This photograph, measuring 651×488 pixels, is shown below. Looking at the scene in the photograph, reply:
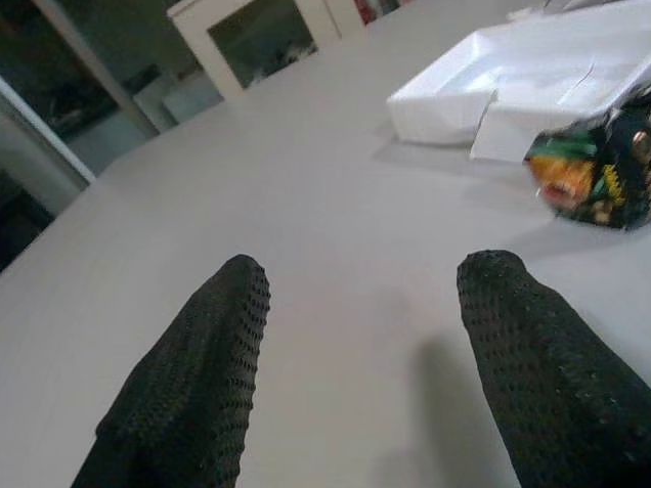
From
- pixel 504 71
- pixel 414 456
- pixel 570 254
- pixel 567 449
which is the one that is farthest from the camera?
pixel 504 71

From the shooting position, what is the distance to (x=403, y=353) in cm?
15.6

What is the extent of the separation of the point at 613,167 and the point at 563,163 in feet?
0.05

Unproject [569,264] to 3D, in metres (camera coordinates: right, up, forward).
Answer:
(0.092, -0.008, 0.155)

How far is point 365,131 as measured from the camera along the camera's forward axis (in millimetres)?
336

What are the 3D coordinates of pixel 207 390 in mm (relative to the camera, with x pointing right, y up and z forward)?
(-18, -22, 63)

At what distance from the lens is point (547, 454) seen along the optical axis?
0.06 meters

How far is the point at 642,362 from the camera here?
0.12 meters

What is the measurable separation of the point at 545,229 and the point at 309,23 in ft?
3.12

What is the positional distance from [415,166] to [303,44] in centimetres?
96.5

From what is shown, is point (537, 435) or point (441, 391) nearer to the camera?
point (537, 435)

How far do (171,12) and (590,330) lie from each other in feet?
3.71

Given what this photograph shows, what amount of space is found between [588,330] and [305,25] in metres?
1.11

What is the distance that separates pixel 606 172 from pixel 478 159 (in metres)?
0.09

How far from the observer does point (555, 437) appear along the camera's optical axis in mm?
61

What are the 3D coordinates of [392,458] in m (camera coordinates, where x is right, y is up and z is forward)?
(0.021, -0.067, 0.127)

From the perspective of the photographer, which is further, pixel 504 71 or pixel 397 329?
pixel 504 71

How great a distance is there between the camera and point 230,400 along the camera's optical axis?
0.07m

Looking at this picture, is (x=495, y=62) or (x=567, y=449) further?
(x=495, y=62)

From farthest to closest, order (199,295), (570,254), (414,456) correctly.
(570,254) → (414,456) → (199,295)

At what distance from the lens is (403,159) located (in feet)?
0.90

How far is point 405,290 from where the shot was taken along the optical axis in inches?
7.13

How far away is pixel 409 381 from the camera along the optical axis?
0.15 m
